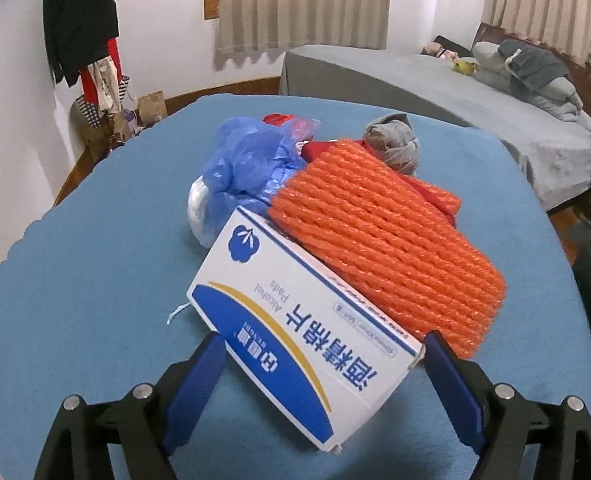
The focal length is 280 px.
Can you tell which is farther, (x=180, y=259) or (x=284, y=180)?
(x=180, y=259)

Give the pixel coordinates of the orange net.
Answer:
(391, 246)

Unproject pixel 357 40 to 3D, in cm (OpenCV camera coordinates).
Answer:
(52.0, -191.0, 211.3)

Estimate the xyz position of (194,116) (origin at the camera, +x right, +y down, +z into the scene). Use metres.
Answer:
(-0.178, -0.215, 0.430)

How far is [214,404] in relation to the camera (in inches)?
4.52

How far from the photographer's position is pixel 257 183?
0.428 ft

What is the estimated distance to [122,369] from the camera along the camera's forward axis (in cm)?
12.7

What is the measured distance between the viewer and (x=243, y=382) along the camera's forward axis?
124 millimetres

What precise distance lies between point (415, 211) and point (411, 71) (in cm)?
129.1

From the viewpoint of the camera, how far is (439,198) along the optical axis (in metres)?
0.169

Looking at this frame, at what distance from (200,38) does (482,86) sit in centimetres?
205.8

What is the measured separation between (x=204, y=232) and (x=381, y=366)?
13.3cm

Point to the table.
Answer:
[72,283]

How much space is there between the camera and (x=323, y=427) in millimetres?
84

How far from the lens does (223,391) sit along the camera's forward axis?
12.0 centimetres

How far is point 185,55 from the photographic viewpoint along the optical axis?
179.5cm

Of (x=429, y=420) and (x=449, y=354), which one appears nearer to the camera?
(x=449, y=354)

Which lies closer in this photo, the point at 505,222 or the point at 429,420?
the point at 429,420

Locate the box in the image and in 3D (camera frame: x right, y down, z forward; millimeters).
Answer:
[305,333], at (3, 33, 96)

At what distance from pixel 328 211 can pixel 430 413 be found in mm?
110
